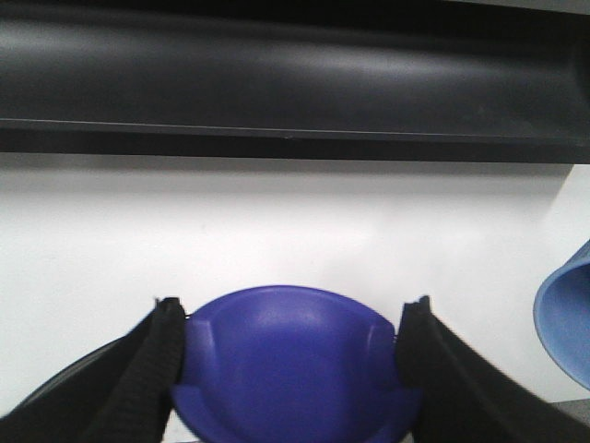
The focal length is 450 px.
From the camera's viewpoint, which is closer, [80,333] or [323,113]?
[323,113]

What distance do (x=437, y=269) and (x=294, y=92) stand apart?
0.24 metres

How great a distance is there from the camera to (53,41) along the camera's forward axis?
1.024 feet

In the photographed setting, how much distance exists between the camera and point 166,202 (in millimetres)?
397

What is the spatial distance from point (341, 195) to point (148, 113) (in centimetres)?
19.0

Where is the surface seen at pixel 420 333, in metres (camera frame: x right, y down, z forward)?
(0.027, 0.028, 0.099)

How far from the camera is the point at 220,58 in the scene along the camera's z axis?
0.34 m

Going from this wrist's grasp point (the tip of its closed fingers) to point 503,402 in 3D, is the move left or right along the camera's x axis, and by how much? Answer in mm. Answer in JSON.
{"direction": "right", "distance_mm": 34}

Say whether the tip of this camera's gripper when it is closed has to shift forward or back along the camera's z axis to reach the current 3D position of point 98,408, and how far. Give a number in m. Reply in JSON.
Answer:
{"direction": "back", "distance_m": 0.049}

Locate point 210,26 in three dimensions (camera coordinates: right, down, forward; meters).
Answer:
(-0.063, -0.130, 0.337)

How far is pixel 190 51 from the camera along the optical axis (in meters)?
0.33

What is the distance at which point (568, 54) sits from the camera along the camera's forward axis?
0.41 metres

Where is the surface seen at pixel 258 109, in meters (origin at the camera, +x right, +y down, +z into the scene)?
(-0.027, -0.069, 0.336)

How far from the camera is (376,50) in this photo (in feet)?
1.20

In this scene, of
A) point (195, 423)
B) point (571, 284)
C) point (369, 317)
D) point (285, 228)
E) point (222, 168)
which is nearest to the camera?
point (195, 423)

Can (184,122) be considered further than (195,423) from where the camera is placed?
Yes

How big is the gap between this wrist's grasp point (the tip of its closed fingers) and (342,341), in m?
0.01

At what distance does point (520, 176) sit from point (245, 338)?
41.6 cm

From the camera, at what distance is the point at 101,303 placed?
16.20 inches

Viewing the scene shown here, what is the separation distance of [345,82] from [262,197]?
0.13 meters

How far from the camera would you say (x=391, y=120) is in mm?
360

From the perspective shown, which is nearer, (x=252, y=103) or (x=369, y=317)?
(x=369, y=317)

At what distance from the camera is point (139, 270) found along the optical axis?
40.9 cm

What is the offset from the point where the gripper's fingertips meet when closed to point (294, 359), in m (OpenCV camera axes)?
(0.000, 0.008, 0.004)

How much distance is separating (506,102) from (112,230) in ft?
1.16

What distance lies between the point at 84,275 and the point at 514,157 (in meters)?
0.38

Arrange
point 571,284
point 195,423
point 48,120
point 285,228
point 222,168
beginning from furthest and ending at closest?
1. point 285,228
2. point 222,168
3. point 48,120
4. point 571,284
5. point 195,423
